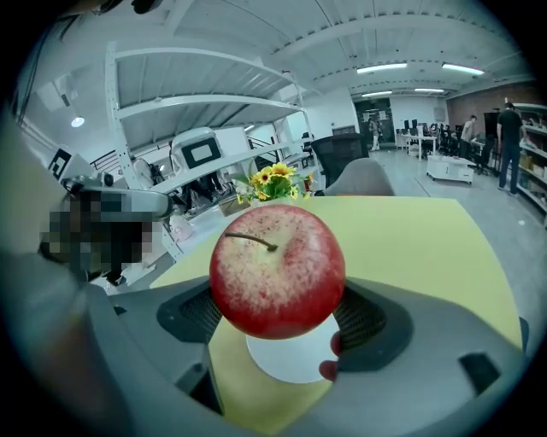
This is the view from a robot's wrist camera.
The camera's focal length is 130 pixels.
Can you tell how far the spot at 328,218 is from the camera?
~34.6 cm.
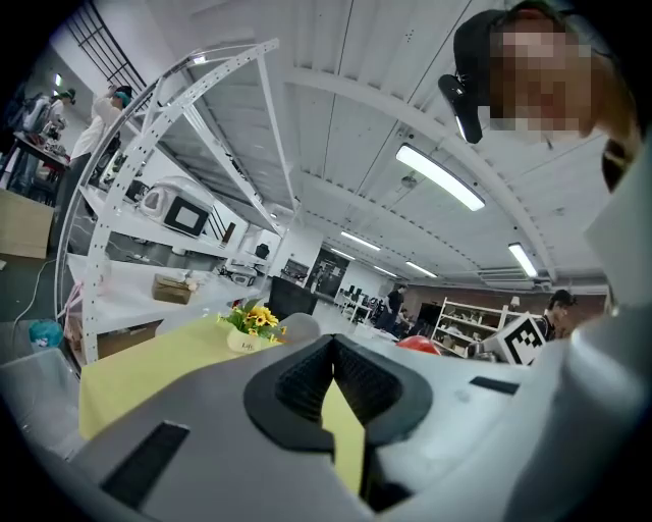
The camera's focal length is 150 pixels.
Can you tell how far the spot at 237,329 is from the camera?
~47.0 cm.
